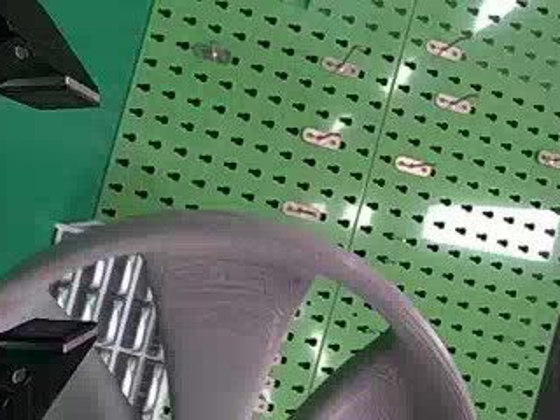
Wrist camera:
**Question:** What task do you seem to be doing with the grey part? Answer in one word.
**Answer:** Grasping

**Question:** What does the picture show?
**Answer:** A large grey spoked, wheel-like part is seen close up between two black gripper fingers, in front of a green pegboard with small hooks on it.

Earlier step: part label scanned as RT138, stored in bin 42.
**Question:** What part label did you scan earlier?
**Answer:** The part label scanned earlier was RT138.

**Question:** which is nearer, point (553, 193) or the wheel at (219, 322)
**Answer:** wheel at (219, 322)

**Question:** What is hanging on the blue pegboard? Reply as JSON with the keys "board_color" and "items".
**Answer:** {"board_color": "green, not blue", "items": "small metal hooks"}

